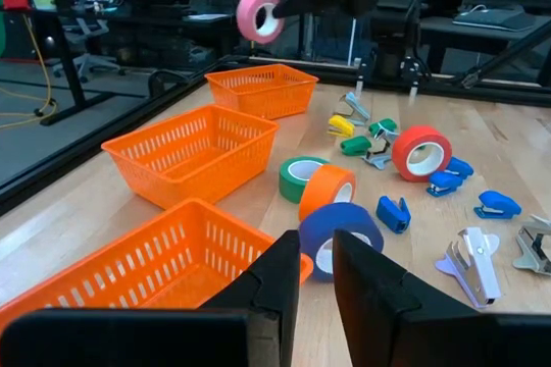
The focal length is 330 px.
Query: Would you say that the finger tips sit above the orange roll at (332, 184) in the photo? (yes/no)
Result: No.
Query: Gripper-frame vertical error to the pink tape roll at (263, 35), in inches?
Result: Move 3.8 inches up.
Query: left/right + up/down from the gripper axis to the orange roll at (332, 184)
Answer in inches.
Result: It's 1.2 inches right and 1.4 inches down.
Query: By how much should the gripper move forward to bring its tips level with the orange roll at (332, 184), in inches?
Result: It's 6.3 inches.
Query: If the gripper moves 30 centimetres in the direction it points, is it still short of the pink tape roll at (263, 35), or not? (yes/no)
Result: Yes.
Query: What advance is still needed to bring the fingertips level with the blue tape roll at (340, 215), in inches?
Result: Roughly 4.7 inches ahead of the tips.
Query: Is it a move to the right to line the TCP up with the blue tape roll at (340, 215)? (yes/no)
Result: Yes.
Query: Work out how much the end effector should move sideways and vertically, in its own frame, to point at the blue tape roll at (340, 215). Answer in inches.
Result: Move 1.2 inches right and 1.8 inches down.
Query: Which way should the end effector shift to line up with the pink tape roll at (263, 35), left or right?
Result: Should be left.
